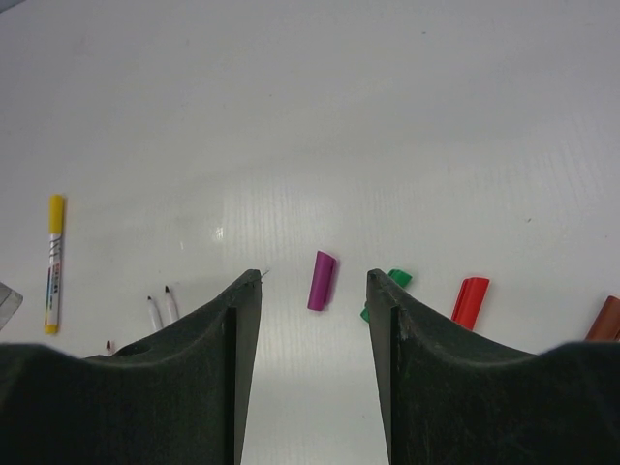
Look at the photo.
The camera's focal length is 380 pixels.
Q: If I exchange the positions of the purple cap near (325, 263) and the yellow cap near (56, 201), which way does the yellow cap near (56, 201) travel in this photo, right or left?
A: right
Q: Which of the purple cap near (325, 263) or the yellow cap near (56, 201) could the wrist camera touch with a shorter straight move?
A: the purple cap
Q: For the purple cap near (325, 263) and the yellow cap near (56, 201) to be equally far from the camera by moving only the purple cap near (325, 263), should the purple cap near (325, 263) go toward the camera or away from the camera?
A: away from the camera
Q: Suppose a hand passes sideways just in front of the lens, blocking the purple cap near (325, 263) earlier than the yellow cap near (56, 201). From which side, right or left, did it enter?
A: right
